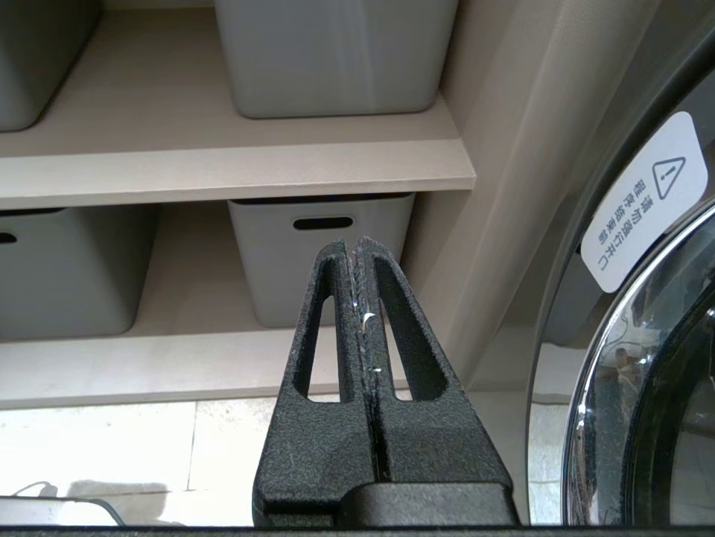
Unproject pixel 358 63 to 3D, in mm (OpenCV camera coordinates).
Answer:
(0, -204, 476)

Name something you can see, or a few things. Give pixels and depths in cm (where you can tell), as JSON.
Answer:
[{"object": "round glass appliance door", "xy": [691, 357]}, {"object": "white warning label", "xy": [646, 197], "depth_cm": 23.4}]

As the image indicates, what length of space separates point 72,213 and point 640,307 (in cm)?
59.8

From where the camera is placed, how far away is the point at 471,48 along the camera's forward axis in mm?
457

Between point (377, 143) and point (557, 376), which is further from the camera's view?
point (377, 143)

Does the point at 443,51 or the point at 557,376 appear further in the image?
the point at 443,51

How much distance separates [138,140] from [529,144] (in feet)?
1.25

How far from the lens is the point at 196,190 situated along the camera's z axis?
0.44 m

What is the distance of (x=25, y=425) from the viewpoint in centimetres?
69.2

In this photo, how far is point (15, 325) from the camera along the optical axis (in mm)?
709

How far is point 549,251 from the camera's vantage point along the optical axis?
1.185ft

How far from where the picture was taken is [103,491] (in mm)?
645

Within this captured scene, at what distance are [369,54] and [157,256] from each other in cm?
60.5

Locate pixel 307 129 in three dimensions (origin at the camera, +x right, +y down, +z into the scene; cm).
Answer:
(-5.4, -14.9, 50.9)

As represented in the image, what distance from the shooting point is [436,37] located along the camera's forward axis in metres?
0.47

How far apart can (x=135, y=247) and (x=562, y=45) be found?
0.70m

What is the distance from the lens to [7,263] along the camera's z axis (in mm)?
600

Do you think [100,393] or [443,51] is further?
[100,393]
